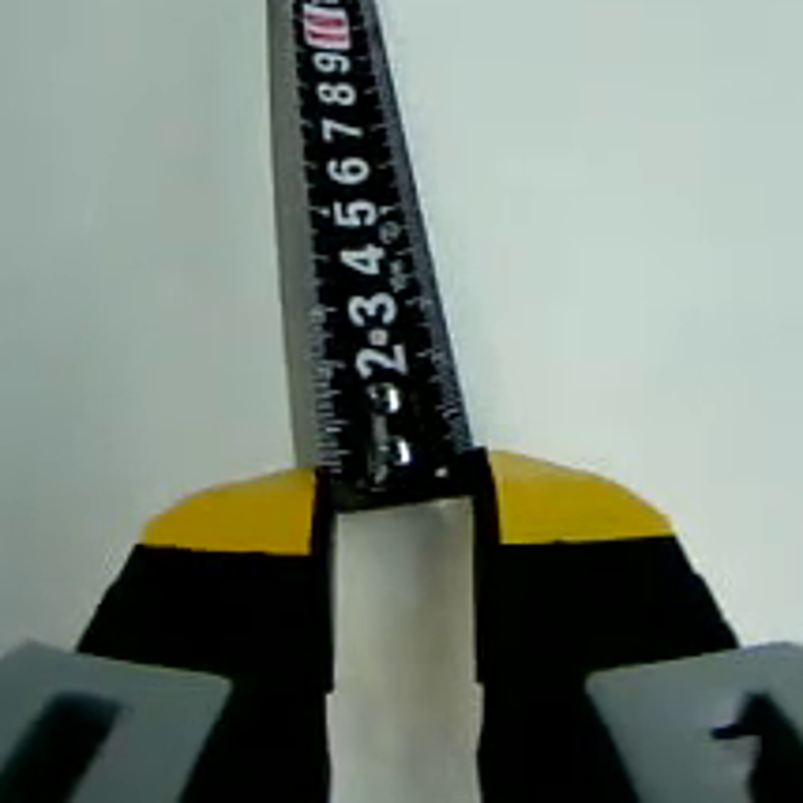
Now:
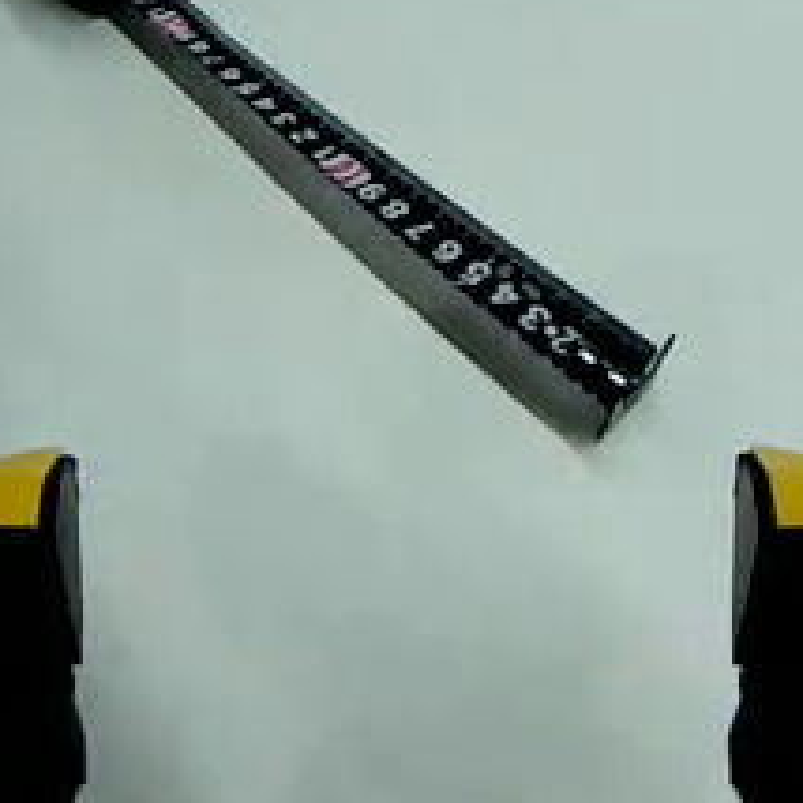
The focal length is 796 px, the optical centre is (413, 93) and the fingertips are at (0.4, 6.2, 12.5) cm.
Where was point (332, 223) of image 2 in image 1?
[274, 78]
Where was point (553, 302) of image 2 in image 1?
[409, 305]
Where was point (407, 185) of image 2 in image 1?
[372, 76]
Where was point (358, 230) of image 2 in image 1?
[282, 97]
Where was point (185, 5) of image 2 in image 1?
out of view
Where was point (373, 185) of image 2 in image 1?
[339, 57]
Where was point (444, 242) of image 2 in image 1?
[354, 158]
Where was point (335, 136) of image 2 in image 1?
out of view
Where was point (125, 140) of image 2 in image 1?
out of view
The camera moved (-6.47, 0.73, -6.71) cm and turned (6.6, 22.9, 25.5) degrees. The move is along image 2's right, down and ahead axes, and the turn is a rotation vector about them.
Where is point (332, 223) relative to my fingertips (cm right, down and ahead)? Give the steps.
Match in image 1: (274, 78)
Lens distortion: small
With the camera's turn undone = (274, 78) rotated by (-6.6, -22.9, -25.5) degrees = (-60, 325)
Disparity in x = -60 - 332 = -392 px
Pixels from centre = -60 - 413 = -473 px
Depth = (focal length * move right - pixels from centre * move ahead) / disparity = (796 * (-6.47) - (-473) * (-6.71)) / (-392) = (-5150.12 - 3173.83) / (-392) = -8323.95 / (-392) = 21.2 cm
Right of the camera = (x - centre x) * depth / focal length = (332 - 413) * 21.2 / 796 = -2.2 cm
Down from the camera = (y - centre y) * depth / focal length = (223 - 93) * 21.2 / 796 = 3.5 cm
From the fingertips = (right, down, depth) - fingertips = (-2.2, 3.5, 21.2) - (0.4, 6.2, 12.5) = (-2.6, -2.7, 8.7) cm
Would closing now pinch that exact spot? no
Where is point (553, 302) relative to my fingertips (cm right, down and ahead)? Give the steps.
Match in image 1: (409, 305)
Lens distortion: small
With the camera's turn undone = (409, 305) rotated by (-6.6, -22.9, -25.5) degrees = (205, 475)
Disparity in x = 205 - 553 = -348 px
Pixels from centre = 205 - 413 = -208 px
Depth = (focal length * move right - pixels from centre * move ahead) / disparity = (796 * (-6.47) - (-208) * (-6.71)) / (-348) = (-5150.12 - 1395.68) / (-348) = -6545.8 / (-348) = 18.8 cm
Right of the camera ≈ 3.4 cm
Down from the camera ≈ 5.1 cm
From the fingertips = (right, down, depth) - fingertips = (3.4, 5.1, 18.8) - (0.4, 6.2, 12.5) = (3.0, -1.1, 6.3) cm
Would closing now pinch that exact spot? no
